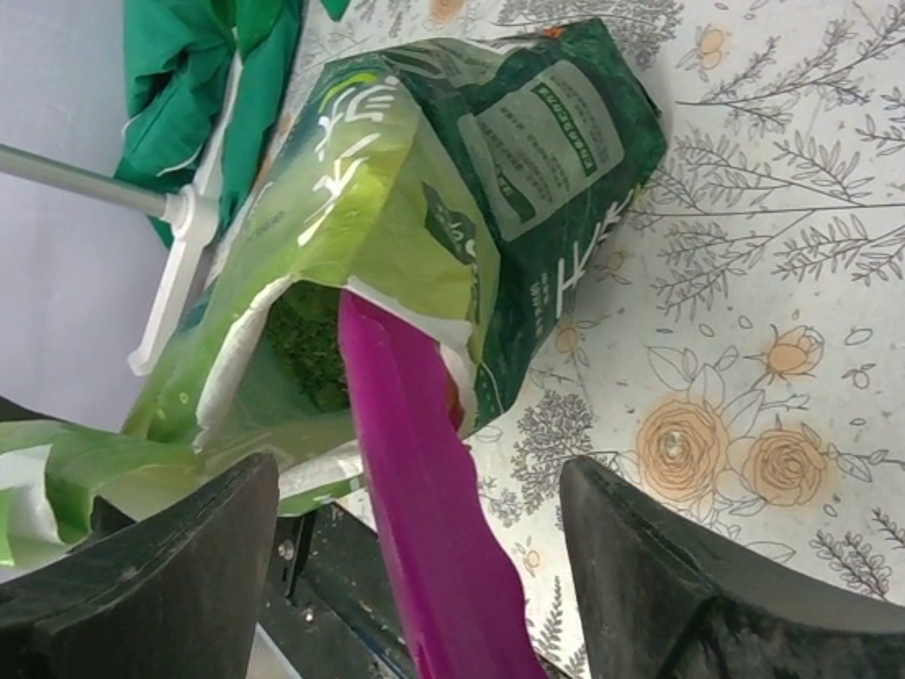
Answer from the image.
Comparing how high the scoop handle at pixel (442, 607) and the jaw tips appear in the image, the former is lower.
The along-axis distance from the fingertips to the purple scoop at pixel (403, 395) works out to 2.3 cm.
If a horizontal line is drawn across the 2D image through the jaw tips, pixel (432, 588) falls below it.
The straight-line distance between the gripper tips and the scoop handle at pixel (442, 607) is 2.9 cm.
